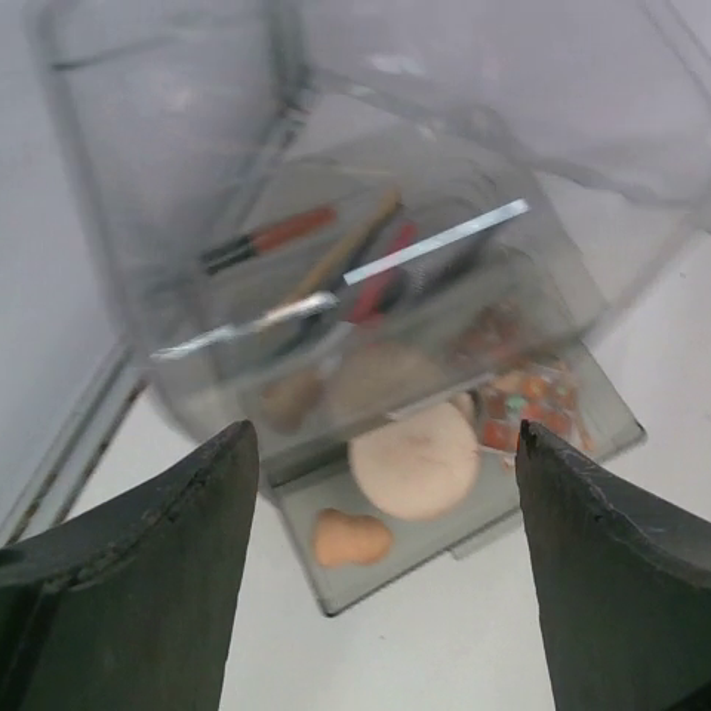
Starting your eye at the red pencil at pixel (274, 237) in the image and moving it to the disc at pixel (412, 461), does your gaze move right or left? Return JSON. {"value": "right"}
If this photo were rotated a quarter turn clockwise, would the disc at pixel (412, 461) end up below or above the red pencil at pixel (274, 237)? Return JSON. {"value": "below"}
